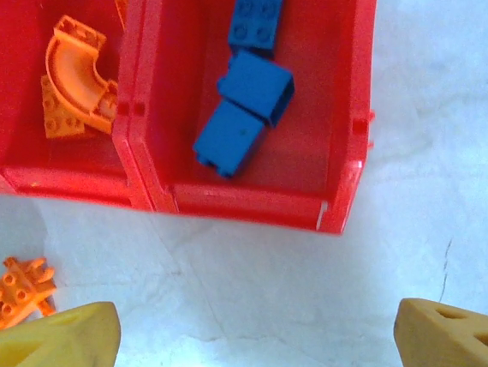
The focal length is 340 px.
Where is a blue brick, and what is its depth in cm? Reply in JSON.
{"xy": [258, 9], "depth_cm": 22.6}
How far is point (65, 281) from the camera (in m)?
0.267
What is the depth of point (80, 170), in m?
0.219
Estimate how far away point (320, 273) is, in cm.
23.6
